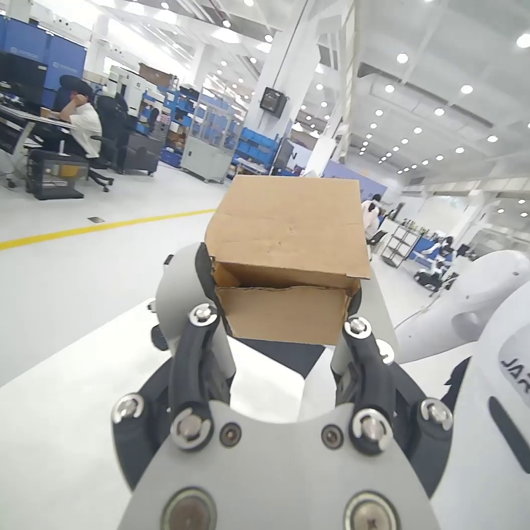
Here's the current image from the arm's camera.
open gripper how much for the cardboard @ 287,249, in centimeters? roughly 7.3 cm
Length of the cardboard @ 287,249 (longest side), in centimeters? roughly 10.3 cm
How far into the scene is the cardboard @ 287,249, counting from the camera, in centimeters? roughly 11.4 cm
